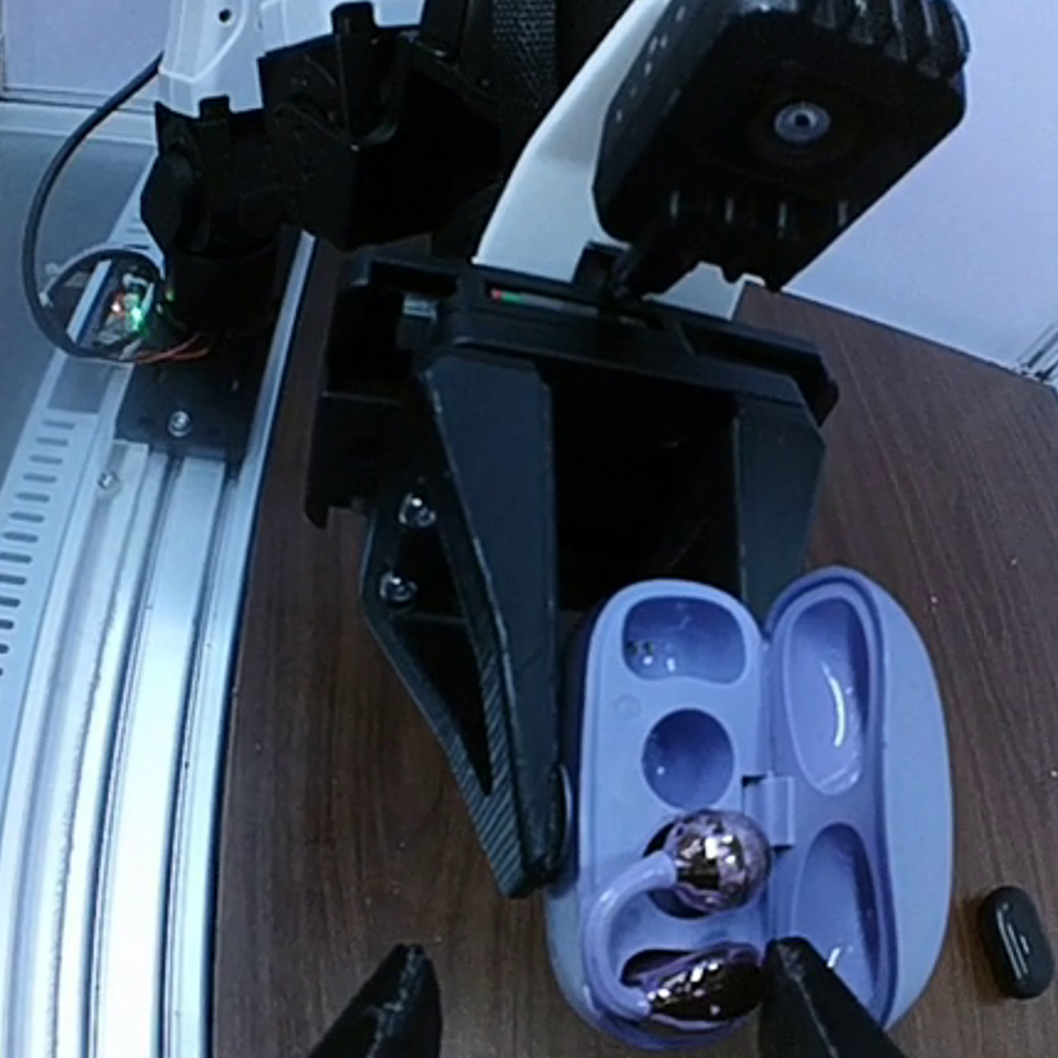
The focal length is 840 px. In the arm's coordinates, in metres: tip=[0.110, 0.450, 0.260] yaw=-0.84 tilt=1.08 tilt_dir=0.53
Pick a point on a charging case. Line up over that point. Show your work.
Charging case: pixel (802, 726)
Where the gripper would land: (600, 985)
Error right in the picture ~ 0.025 m
Error up in the picture ~ 0.034 m
Picture right, in the arm's axes = (cos(yaw), sin(yaw)) = (cos(-0.84), sin(-0.84)) = (0.667, -0.745)
Picture up, in the arm's axes = (-sin(yaw), cos(yaw)) = (0.745, 0.667)
Move = error right * picture right + error up * picture up = 0.025 * (0.667, -0.745) + 0.034 * (0.745, 0.667) = (0.042, 0.004) m
New position = tip + move = (0.110, 0.450) + (0.042, 0.004) = (0.152, 0.454) m
Length of the move = sqrt(0.042**2 + 0.004**2) = 0.042 m
Lined up before moving (within 0.02 m)? 0.042 >= 0.02, so no
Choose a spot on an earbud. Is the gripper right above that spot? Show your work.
Earbud: pixel (709, 864)
Where the gripper would land: (600, 985)
Error right in the picture ~ 0.011 m
Error up in the picture ~ 0.015 m
Picture right, in the arm's axes = (cos(yaw), sin(yaw)) = (cos(-0.84), sin(-0.84)) = (0.667, -0.745)
Picture up, in the arm's axes = (-sin(yaw), cos(yaw)) = (0.745, 0.667)
Move = error right * picture right + error up * picture up = 0.011 * (0.667, -0.745) + 0.015 * (0.745, 0.667) = (0.019, 0.002) m
New position = tip + move = (0.110, 0.450) + (0.019, 0.002) = (0.129, 0.452) m
Length of the move = sqrt(0.019**2 + 0.002**2) = 0.019 m
Lined up (within 0.02 m)? 0.019 < 0.02, so yes
